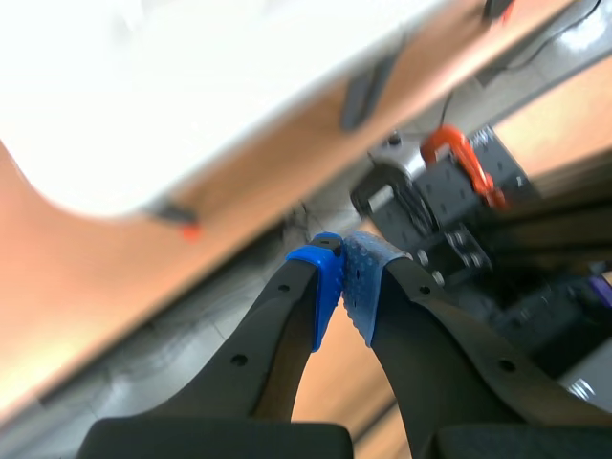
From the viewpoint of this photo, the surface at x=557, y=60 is 111.1 cm away.
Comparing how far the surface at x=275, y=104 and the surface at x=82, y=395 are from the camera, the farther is the surface at x=82, y=395.
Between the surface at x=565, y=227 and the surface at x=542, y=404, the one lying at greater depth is the surface at x=565, y=227.
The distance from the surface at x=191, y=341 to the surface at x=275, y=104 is 106.3 cm.
